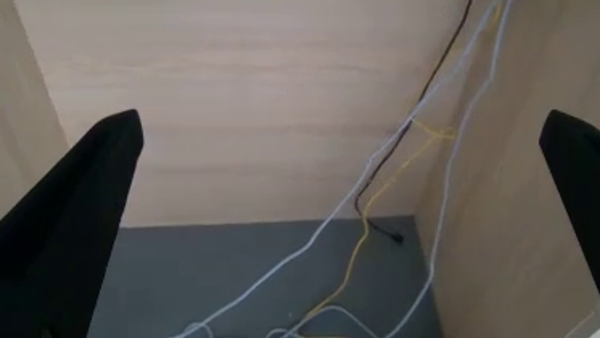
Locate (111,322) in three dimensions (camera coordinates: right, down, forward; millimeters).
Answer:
(-377, 312, 1091)

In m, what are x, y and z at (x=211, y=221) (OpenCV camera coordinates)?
(-0.198, 0.123, 1.223)

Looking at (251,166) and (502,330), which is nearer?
(502,330)

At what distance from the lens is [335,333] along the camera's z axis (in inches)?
43.16

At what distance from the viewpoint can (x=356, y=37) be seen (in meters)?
0.866

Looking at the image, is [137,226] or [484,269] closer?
[484,269]

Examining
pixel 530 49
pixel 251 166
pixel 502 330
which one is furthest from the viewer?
pixel 251 166

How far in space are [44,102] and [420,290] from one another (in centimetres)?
82.4

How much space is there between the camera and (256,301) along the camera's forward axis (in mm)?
1128

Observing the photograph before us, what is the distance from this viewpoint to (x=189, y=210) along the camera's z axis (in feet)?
3.880

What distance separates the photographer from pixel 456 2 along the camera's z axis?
826 millimetres

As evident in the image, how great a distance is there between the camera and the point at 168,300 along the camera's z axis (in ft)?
3.685

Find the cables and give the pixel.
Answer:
(309, 330)

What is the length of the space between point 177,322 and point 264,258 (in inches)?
8.78

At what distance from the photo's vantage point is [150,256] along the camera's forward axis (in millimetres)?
1178

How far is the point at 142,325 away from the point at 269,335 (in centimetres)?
25.6

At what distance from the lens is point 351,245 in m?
1.212

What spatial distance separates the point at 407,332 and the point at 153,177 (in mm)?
609
